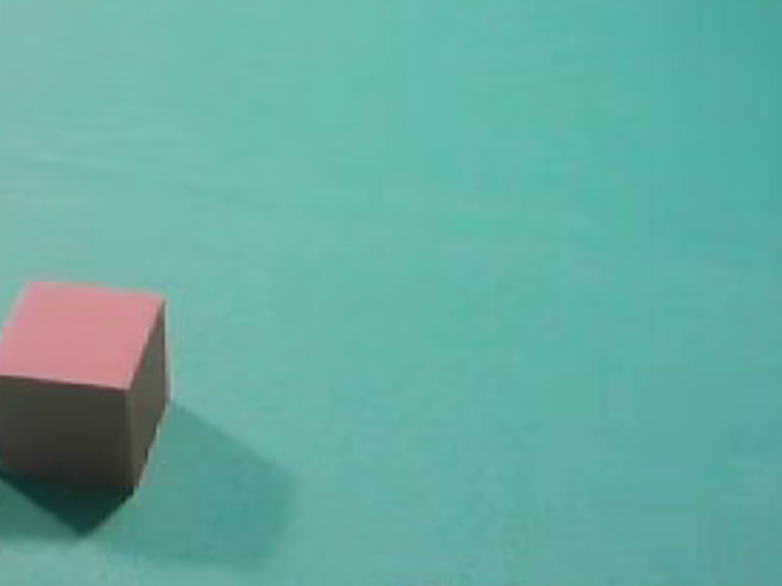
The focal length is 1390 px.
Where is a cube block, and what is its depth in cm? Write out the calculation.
Position in the image: (78, 382)
Edge pixels: (53, 485), (97, 285)
Size in pixels = √((97 − 53)² + (485 − 285)²) = 205 px
True size ≈ 4.3 cm
Distance = focal length × true size ÷ size in pixels = 1390 × 4.3 ÷ 205 = 29.2 cm
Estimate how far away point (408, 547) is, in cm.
28.6
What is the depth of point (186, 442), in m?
0.306
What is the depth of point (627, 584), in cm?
28.2
